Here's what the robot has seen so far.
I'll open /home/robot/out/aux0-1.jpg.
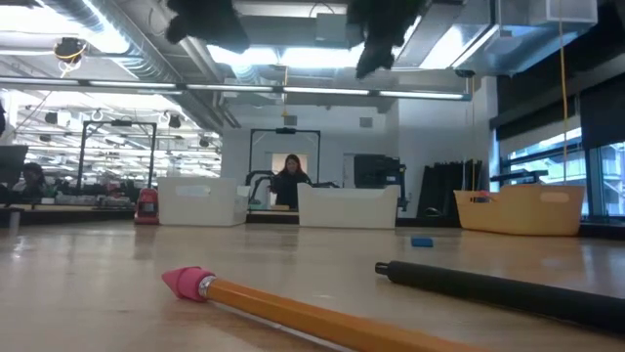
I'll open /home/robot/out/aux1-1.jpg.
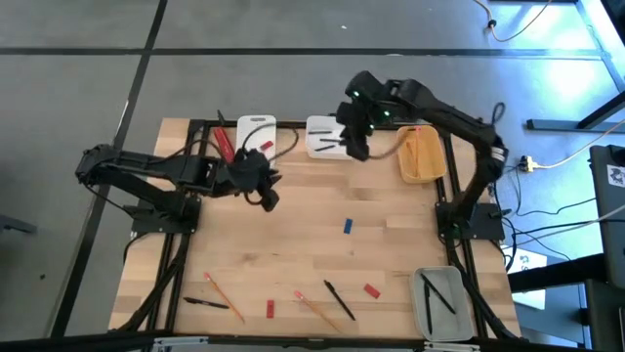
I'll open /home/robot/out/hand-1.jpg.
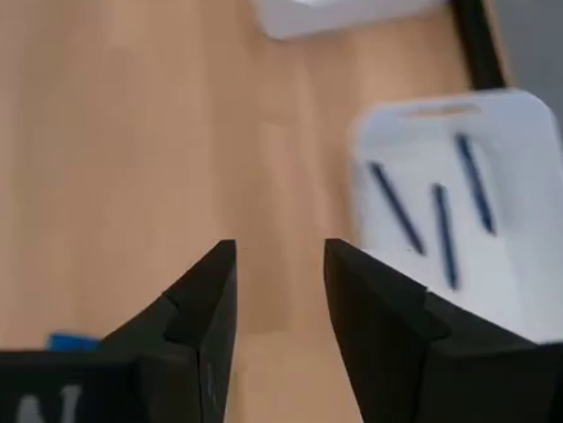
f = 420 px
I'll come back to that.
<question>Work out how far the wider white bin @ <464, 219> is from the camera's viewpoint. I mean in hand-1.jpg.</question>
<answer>34.6 cm</answer>
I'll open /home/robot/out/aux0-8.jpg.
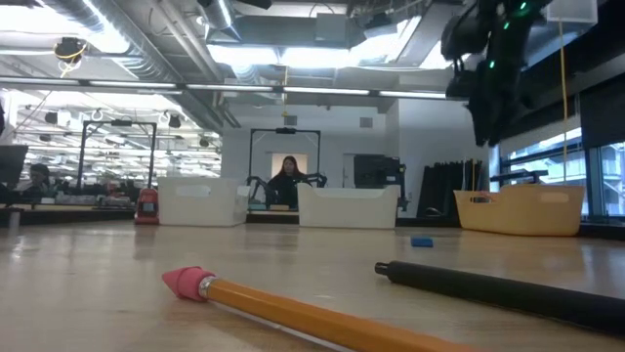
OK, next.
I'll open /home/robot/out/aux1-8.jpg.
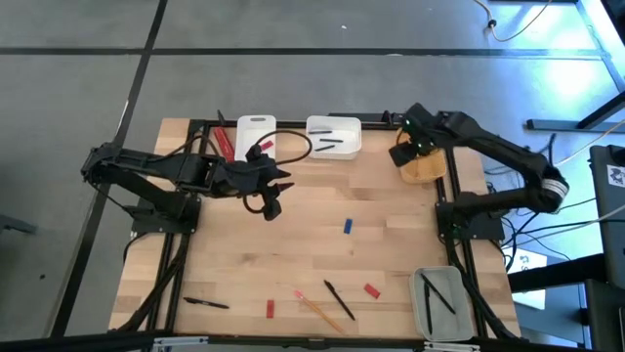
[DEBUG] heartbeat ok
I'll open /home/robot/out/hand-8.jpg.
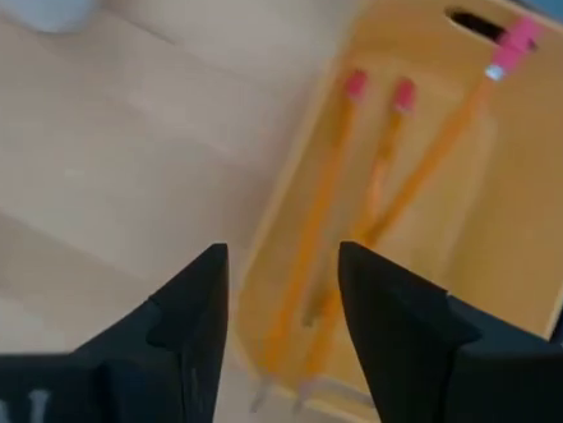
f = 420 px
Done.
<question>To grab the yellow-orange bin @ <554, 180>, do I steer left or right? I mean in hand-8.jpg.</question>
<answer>right</answer>
